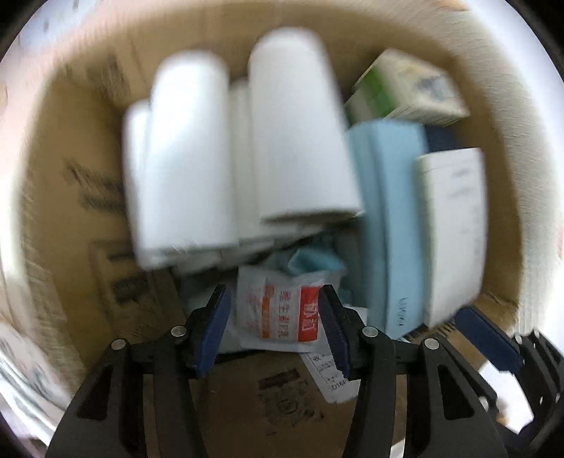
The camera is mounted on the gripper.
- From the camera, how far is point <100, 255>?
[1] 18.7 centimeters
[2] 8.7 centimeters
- 2
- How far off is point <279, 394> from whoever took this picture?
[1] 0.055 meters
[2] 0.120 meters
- 2
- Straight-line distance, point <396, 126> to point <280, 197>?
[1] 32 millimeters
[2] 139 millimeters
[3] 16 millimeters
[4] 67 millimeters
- 4
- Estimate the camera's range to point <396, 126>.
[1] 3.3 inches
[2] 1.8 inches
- 1
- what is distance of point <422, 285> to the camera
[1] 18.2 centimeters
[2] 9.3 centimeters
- 2
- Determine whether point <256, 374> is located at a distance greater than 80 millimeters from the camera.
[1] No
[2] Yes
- 2
